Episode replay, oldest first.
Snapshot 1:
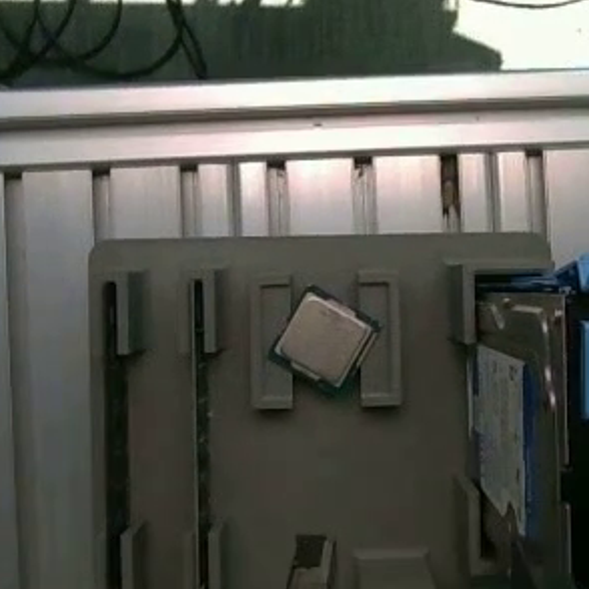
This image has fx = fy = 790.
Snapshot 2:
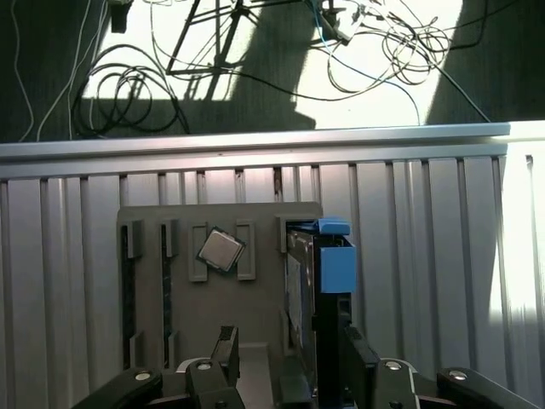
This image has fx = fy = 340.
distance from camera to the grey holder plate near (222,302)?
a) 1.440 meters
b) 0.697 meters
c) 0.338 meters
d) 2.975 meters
c
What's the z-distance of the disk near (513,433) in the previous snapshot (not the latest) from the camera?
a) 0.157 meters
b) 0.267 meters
b
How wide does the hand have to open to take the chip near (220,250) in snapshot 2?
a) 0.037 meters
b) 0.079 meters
a
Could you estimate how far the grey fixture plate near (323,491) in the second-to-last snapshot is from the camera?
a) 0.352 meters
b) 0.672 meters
a
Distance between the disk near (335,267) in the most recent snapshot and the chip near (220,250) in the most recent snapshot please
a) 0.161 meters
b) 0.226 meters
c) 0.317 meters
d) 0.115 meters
a
